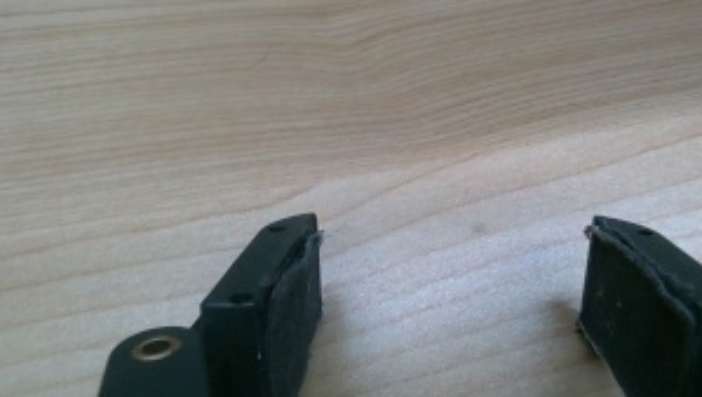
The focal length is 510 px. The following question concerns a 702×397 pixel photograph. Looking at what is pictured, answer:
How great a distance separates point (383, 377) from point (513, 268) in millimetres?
37

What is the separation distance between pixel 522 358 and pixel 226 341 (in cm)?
6.2

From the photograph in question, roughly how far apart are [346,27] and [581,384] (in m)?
0.12

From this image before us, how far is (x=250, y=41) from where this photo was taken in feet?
0.52

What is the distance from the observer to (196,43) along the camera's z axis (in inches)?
6.30

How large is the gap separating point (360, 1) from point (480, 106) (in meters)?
0.06

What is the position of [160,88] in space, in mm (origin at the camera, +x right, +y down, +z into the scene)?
(-53, -31, 151)

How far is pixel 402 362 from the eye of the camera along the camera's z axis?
10.2 cm

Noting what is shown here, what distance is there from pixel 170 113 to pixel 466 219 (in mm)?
85

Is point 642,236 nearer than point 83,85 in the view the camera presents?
Yes

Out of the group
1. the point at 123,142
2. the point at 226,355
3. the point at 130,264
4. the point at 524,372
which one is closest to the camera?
the point at 226,355

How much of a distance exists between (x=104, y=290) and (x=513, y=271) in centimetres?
9.1

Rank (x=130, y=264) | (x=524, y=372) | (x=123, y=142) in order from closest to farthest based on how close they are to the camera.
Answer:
(x=524, y=372) < (x=130, y=264) < (x=123, y=142)

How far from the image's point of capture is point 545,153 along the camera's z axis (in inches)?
5.00

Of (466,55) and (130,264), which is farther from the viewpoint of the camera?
(466,55)

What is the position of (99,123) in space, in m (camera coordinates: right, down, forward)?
(-0.067, -0.020, 0.145)

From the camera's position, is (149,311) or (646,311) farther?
(149,311)

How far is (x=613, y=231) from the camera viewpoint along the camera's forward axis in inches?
3.25

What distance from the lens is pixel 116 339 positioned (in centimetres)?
11.1

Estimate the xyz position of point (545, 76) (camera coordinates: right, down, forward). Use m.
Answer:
(0.055, -0.035, 0.141)

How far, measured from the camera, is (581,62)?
143mm

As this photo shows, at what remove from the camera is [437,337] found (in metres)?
0.10

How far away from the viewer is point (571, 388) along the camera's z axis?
0.313 ft
